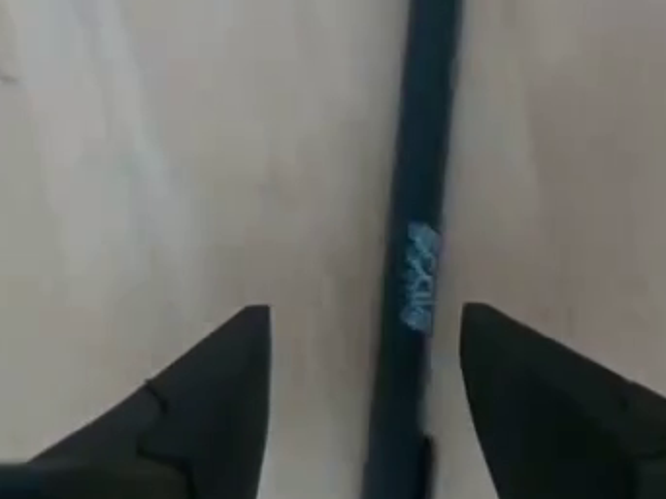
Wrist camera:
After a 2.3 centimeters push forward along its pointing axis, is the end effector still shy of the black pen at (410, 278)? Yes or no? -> No
